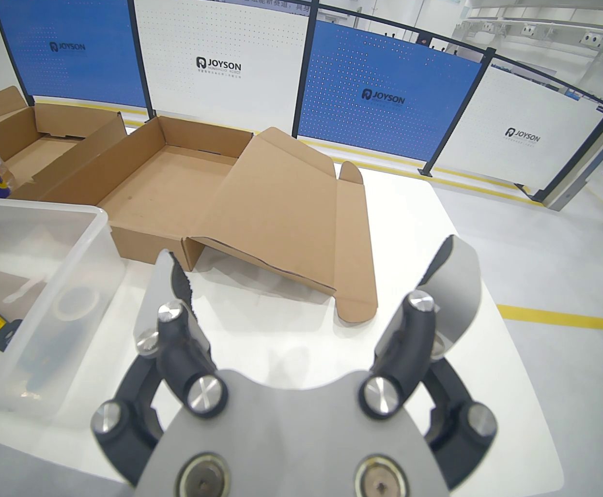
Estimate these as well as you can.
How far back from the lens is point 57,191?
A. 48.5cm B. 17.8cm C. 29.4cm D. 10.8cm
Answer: C
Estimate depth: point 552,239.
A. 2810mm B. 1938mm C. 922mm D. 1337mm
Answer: B
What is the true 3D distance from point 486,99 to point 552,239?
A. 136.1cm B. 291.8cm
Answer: A
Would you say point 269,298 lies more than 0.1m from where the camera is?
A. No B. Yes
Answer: B
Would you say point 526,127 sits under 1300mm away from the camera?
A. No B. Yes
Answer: A
